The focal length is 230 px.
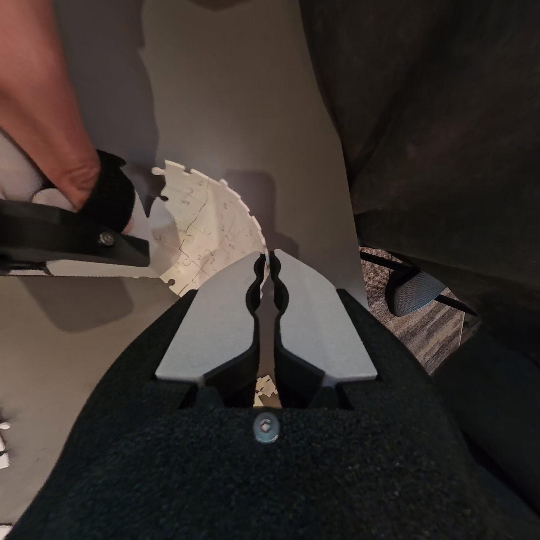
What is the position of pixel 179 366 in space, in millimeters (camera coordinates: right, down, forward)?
(-26, 28, 65)

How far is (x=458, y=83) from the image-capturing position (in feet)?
0.44

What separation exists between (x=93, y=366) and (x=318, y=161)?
277mm

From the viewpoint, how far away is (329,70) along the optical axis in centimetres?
18.7

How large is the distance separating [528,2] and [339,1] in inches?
4.19

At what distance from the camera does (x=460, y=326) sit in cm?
263.4

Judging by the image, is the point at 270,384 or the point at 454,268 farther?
the point at 270,384

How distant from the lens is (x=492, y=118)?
0.433ft

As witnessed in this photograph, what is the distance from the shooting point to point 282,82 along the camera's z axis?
19.0cm

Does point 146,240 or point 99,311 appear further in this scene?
point 99,311

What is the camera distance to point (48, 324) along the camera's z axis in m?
0.17

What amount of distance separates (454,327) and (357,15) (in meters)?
3.24

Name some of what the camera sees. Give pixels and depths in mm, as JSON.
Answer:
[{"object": "shoe", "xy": [420, 295], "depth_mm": 377}, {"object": "table", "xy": [233, 117], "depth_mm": 180}, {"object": "carpet", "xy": [423, 327], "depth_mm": 2125}, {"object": "shell", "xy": [210, 231], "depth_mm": 174}]

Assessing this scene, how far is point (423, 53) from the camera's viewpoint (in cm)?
14.2

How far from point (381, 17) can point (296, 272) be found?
0.580ft

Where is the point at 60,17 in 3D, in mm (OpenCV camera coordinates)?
(-114, -137, 123)

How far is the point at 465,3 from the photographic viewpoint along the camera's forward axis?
0.384 ft

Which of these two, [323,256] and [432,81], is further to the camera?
[323,256]
